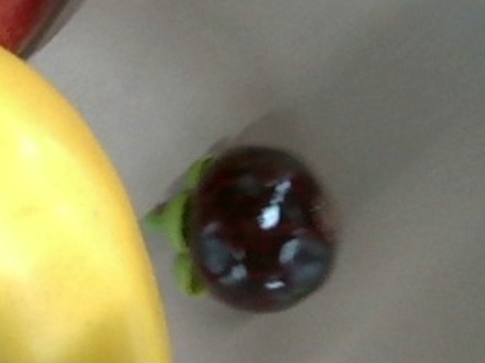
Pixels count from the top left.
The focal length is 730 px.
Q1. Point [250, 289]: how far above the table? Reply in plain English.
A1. It's 5 centimetres up.

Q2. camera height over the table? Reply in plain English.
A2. The camera is at 30 centimetres.

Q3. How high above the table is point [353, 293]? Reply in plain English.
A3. Its height is 0 centimetres.

